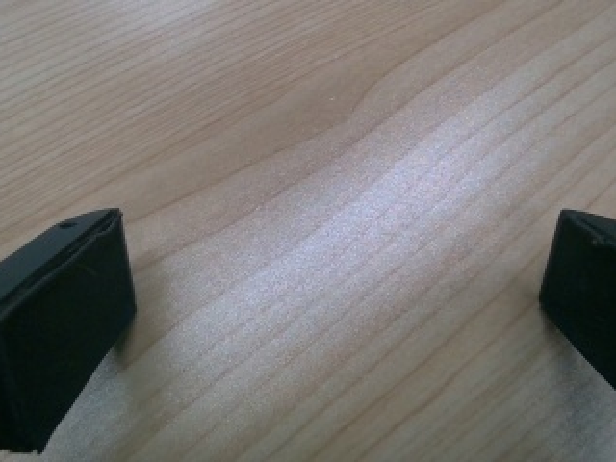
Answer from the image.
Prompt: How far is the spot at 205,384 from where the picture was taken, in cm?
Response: The spot at 205,384 sits about 9.0 cm away.

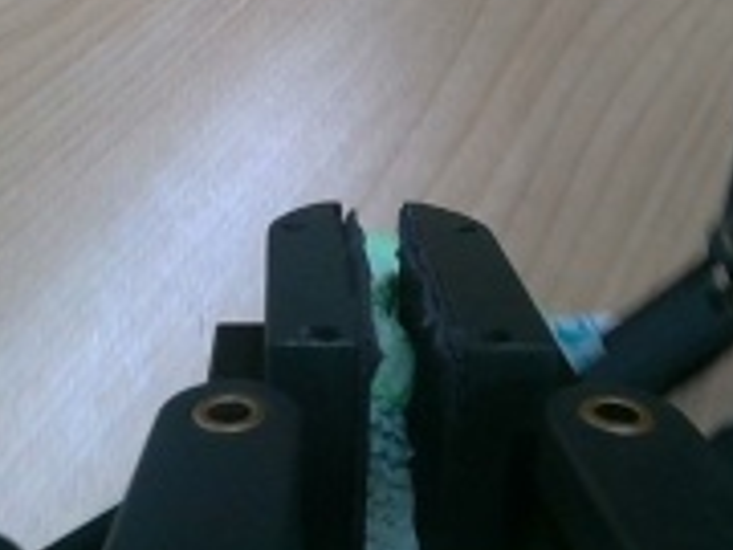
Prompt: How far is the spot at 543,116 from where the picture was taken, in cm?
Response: The spot at 543,116 sits about 22.4 cm away.

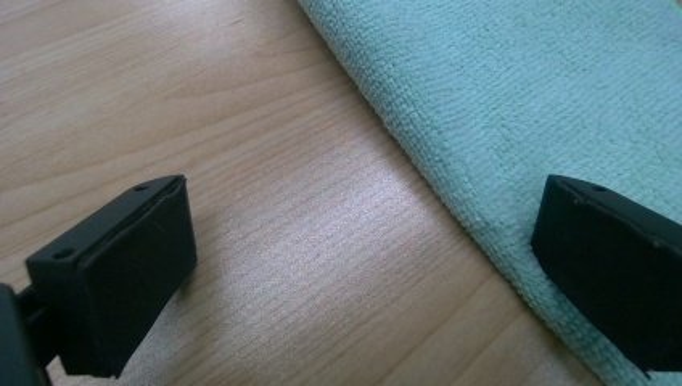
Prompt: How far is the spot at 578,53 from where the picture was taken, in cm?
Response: The spot at 578,53 sits about 11.5 cm away.

